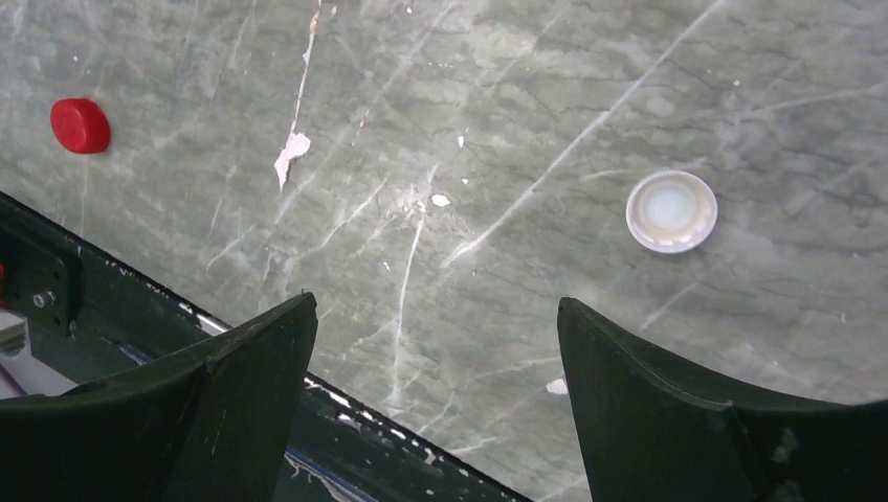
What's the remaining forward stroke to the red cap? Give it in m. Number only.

0.140

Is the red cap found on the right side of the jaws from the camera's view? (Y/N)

N

